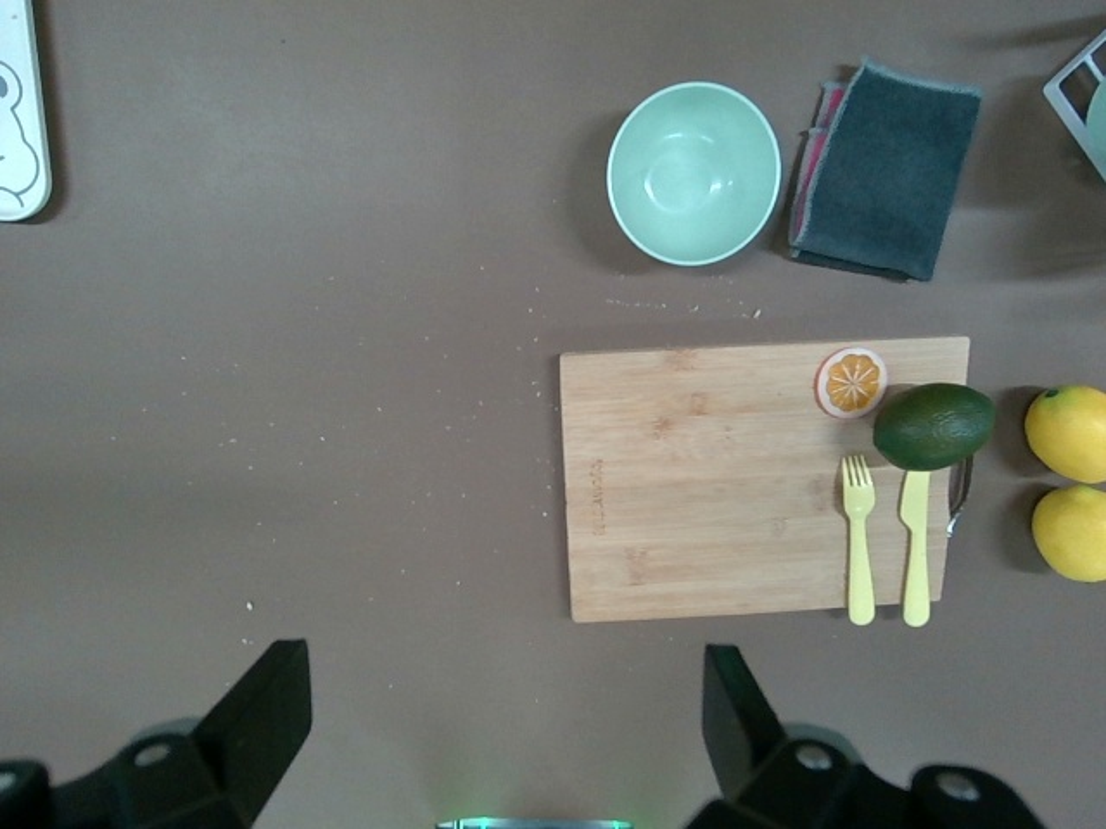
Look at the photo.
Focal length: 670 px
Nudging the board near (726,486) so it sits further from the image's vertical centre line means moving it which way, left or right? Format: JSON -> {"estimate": "right"}
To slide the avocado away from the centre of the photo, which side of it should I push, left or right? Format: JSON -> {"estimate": "left"}
